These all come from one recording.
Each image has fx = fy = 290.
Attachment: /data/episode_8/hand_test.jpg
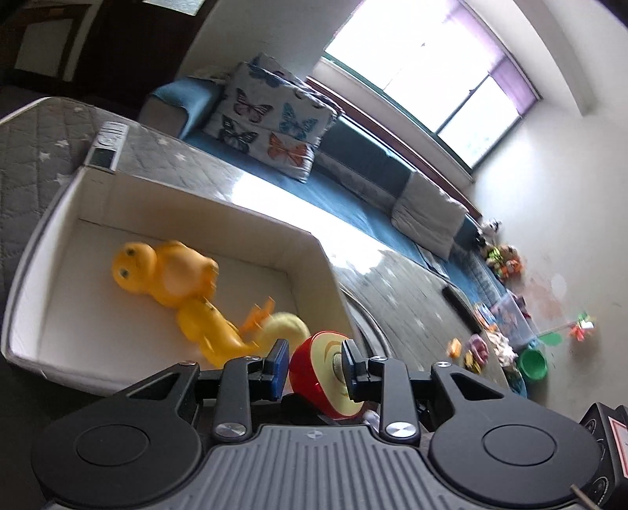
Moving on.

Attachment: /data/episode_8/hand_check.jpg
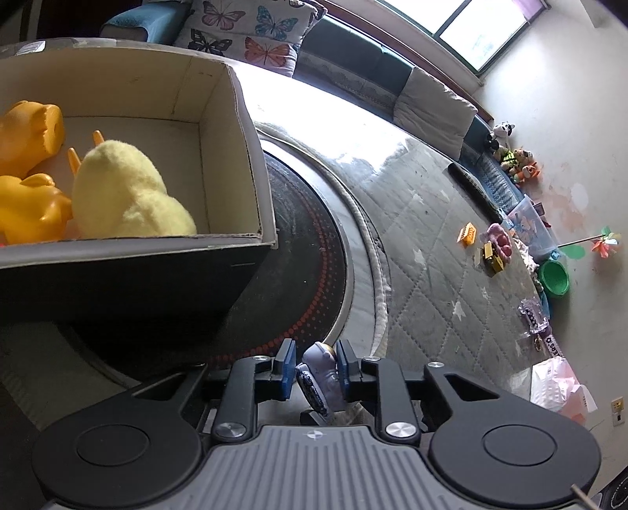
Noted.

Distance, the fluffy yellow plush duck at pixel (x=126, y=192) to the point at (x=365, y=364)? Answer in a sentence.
The fluffy yellow plush duck at pixel (x=126, y=192) and the point at (x=365, y=364) sit about 12.6 centimetres from each other.
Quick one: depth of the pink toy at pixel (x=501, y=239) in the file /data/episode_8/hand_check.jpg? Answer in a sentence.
The scene depth at the pink toy at pixel (x=501, y=239) in the file /data/episode_8/hand_check.jpg is 44.9 centimetres.
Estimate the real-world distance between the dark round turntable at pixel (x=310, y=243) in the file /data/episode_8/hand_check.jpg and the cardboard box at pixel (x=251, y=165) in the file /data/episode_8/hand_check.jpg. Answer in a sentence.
The Euclidean distance from the dark round turntable at pixel (x=310, y=243) in the file /data/episode_8/hand_check.jpg to the cardboard box at pixel (x=251, y=165) in the file /data/episode_8/hand_check.jpg measures 10.3 centimetres.
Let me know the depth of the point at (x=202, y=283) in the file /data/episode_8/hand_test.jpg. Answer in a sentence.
The camera is separated from the point at (x=202, y=283) in the file /data/episode_8/hand_test.jpg by 23.3 centimetres.
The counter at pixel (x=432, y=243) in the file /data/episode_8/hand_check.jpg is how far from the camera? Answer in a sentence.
The z-distance from the camera to the counter at pixel (x=432, y=243) in the file /data/episode_8/hand_check.jpg is 32.3 centimetres.
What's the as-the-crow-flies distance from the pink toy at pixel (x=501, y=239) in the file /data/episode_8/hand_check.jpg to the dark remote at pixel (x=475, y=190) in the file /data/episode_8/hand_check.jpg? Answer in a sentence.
The real-world distance between the pink toy at pixel (x=501, y=239) in the file /data/episode_8/hand_check.jpg and the dark remote at pixel (x=475, y=190) in the file /data/episode_8/hand_check.jpg is approximately 12.8 centimetres.
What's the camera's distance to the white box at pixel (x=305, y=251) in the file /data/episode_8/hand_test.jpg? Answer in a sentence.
The white box at pixel (x=305, y=251) in the file /data/episode_8/hand_test.jpg has a depth from the camera of 35.5 centimetres.
